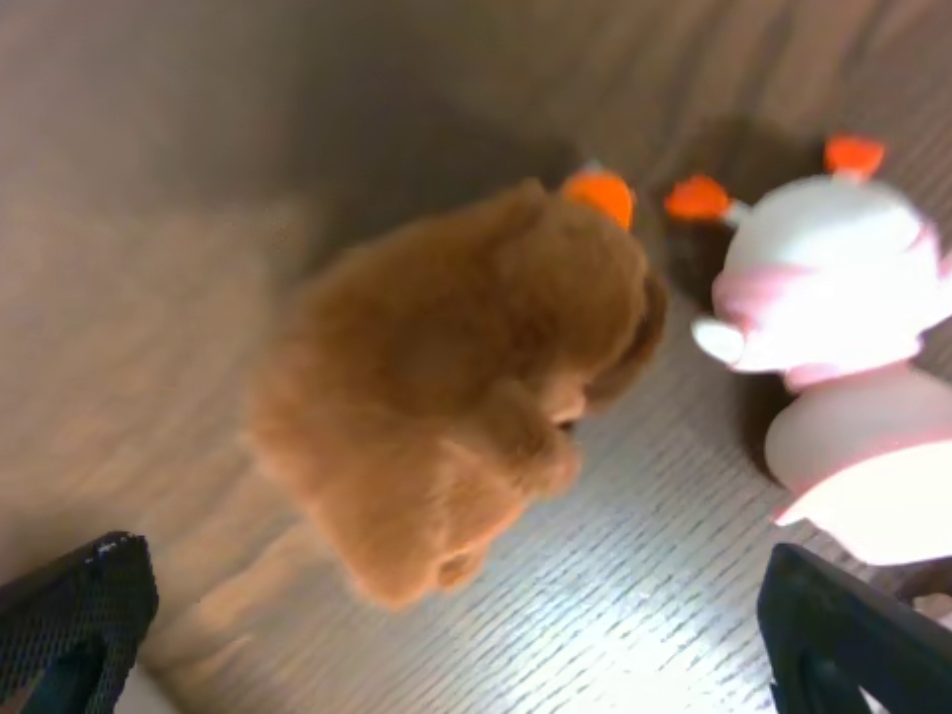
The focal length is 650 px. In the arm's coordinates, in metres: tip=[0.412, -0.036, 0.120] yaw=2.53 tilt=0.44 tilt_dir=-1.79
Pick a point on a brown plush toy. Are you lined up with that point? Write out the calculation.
Brown plush toy: pixel (455, 387)
Going straight down, the gripper lands at: (490, 501)
Gap right in the image ~ -0.008 m
Gap up in the image ~ 0.026 m
Image right, in the arm's axes = (cos(yaw), sin(yaw)) = (cos(2.53), sin(2.53)) = (-0.819, 0.574)
Image up, in the arm's axes = (-sin(yaw), cos(yaw)) = (-0.574, -0.819)
Move = gap right * image right + gap up * image up = -0.008 * (-0.819, 0.574) + 0.026 * (-0.574, -0.819) = (-0.008, -0.026) m
New position = tip + move = (0.412, -0.036) + (-0.008, -0.026) = (0.404, -0.062) m
Length of the move = sqrt((-0.008)**2 + (-0.026)**2) = 0.027 m
Lined up (within 0.02 m)? 0.027 >= 0.02, so no
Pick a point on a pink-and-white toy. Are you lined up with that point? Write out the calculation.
Pink-and-white toy: pixel (861, 377)
Going straight down, the gripper lands at: (490, 501)
Gap right in the image ~ 0.093 m
Gap up in the image ~ 0.027 m
Image right, in the arm's axes = (cos(yaw), sin(yaw)) = (cos(2.53), sin(2.53)) = (-0.819, 0.574)
Image up, in the arm's axes = (-sin(yaw), cos(yaw)) = (-0.574, -0.819)
Move = gap right * image right + gap up * image up = 0.093 * (-0.819, 0.574) + 0.027 * (-0.574, -0.819) = (-0.092, 0.031) m
New position = tip + move = (0.412, -0.036) + (-0.092, 0.031) = (0.320, -0.005) m
Length of the move = sqrt((-0.092)**2 + 0.031**2) = 0.097 m
Lined up (within 0.02 m)? 0.097 >= 0.02, so no
